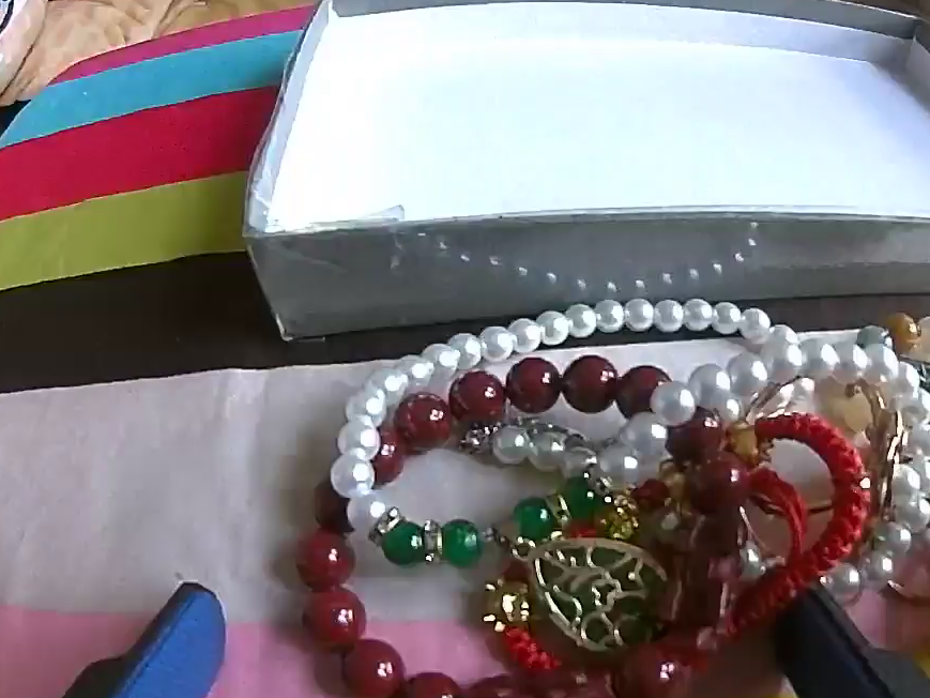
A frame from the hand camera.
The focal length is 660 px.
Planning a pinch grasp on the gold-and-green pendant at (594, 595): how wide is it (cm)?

I'd say 2.2 cm.

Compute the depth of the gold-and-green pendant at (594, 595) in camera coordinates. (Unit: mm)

Close to 107 mm.

